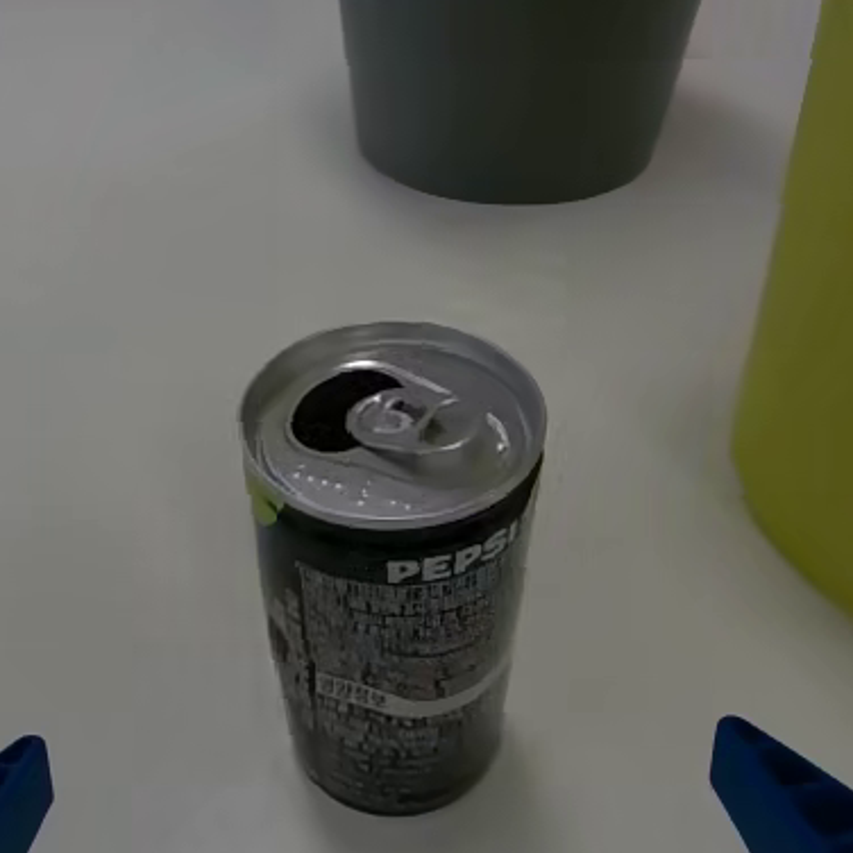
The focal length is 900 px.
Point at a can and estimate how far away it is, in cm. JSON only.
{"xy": [395, 507], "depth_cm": 14.0}
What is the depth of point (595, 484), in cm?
28.4
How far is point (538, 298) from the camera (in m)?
0.360
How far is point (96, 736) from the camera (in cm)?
21.7
